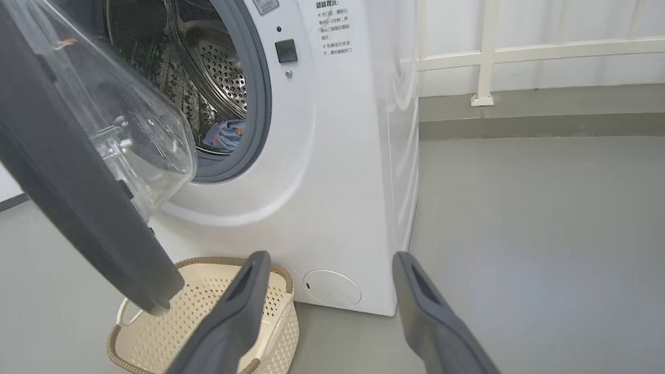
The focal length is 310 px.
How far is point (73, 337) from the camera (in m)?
0.678
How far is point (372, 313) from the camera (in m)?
0.555
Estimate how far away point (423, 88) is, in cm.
113.7
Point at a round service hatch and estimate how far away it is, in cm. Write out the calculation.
Pixel: (332, 288)
Endpoints: (304, 284), (361, 293)
Size in pixels = √((361 − 304)² + (293 − 284)²) = 58 px
True size ≈ 10.3 cm
Distance = focal length × true size / size in pixels = 310 × 10.3 / 58 = 55.1 cm
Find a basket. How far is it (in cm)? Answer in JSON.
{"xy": [177, 325], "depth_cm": 59.8}
